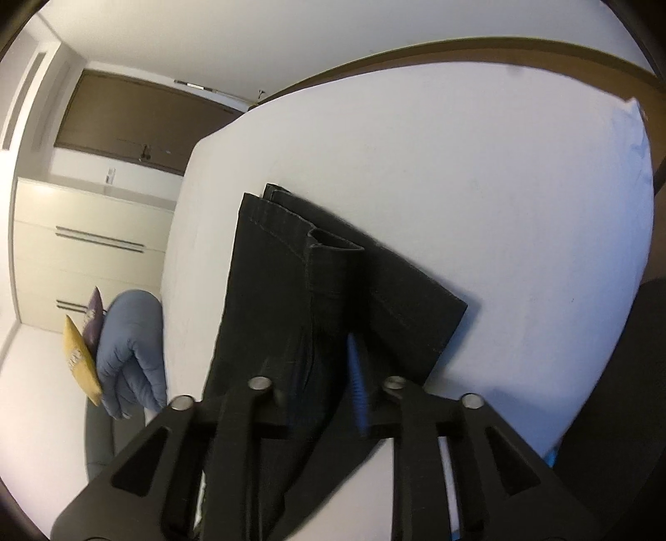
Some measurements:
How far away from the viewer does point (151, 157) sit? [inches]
90.4 in, roughly.
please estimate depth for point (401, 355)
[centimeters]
It's 11.6 cm away.
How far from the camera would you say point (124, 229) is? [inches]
Maybe 93.0 in.
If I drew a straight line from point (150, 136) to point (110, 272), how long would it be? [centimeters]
I'd say 170.8 cm.
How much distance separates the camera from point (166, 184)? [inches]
About 102.2 in from the camera.
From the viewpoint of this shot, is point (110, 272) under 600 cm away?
yes
